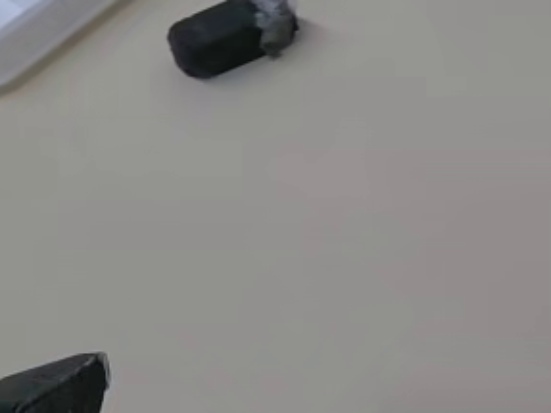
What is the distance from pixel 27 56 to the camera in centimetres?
25.6

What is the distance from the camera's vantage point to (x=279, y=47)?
25.2 cm

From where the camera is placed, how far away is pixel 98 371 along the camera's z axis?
0.328 feet

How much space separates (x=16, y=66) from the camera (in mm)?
257

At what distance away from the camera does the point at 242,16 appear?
243 mm

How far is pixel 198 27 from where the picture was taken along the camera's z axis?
240mm

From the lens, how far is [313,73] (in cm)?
25.3

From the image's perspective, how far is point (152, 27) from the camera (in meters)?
0.27

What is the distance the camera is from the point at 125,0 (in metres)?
0.28
